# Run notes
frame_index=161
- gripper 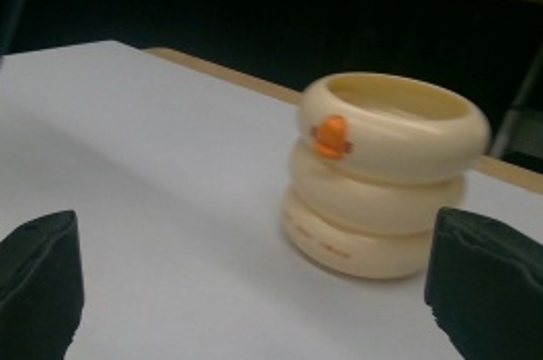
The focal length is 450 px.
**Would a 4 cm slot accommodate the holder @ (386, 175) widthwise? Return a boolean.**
false

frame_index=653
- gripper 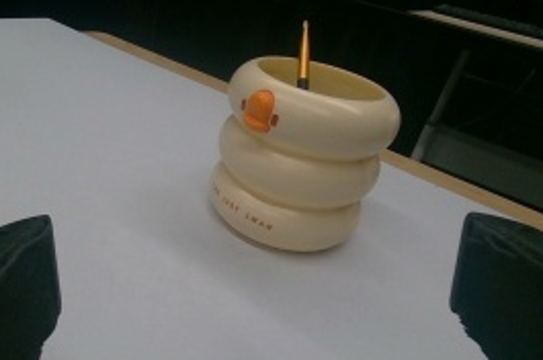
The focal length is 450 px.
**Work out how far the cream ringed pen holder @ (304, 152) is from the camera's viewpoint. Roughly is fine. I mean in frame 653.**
It's about 24 cm away.

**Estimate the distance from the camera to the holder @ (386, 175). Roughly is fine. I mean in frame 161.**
It's roughly 22 cm from the lens.

